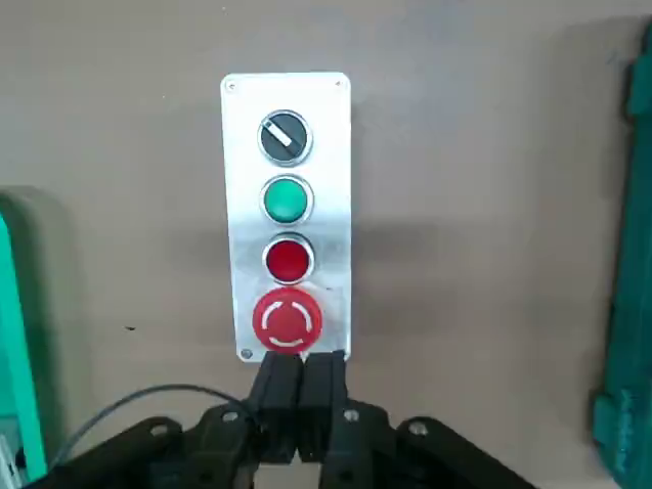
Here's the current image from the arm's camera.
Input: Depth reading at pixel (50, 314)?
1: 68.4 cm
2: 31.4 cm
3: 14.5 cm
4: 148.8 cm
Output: 2: 31.4 cm
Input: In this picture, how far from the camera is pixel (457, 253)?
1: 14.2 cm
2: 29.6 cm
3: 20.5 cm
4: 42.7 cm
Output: 2: 29.6 cm
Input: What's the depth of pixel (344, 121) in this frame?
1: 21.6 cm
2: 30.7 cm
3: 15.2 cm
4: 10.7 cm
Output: 1: 21.6 cm
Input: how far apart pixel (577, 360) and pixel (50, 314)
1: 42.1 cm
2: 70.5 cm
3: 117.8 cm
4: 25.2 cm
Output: 1: 42.1 cm
